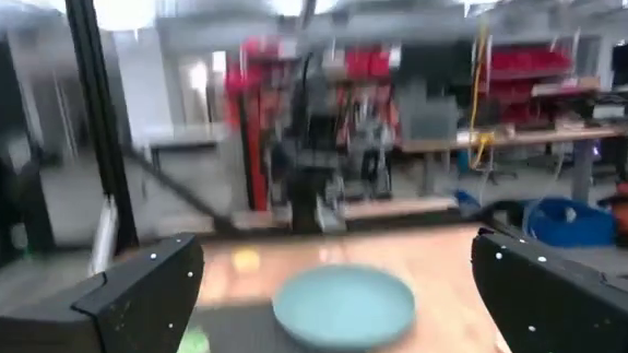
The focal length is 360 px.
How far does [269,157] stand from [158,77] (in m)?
3.64

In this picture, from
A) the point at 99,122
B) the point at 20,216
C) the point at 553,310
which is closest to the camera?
the point at 553,310

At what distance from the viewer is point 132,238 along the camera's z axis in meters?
0.68

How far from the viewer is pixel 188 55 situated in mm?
3404

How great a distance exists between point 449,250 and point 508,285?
562mm

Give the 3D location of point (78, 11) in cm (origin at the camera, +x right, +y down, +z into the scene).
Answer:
(-41.5, -29.0, 61.1)

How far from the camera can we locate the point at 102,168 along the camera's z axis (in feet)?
2.13

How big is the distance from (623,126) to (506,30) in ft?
7.01

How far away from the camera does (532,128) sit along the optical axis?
9.049 feet

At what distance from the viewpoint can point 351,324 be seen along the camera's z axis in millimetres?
431

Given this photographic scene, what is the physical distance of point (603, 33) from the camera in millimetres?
4202

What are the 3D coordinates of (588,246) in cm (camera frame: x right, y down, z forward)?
(190.6, 48.7, 249.2)

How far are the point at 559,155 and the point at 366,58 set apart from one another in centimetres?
278.2

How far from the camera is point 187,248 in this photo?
3.52 inches

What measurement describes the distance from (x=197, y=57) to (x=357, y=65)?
177.2cm

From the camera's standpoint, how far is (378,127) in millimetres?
2504

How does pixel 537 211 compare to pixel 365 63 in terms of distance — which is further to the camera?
pixel 537 211

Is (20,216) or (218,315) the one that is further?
(20,216)

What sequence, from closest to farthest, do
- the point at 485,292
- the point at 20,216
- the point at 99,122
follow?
the point at 485,292 → the point at 99,122 → the point at 20,216

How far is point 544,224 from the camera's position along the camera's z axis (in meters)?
2.50

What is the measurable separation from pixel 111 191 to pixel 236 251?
26.2 centimetres

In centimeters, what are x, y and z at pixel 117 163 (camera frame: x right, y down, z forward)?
(-37.1, -2.5, 65.8)

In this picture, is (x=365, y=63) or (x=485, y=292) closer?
(x=485, y=292)
